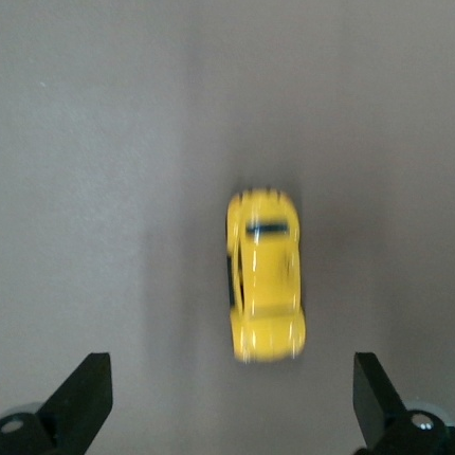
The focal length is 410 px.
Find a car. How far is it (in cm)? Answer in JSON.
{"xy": [265, 291], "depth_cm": 22.5}
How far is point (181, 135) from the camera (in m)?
0.26
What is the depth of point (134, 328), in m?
0.26
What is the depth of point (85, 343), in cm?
25.4
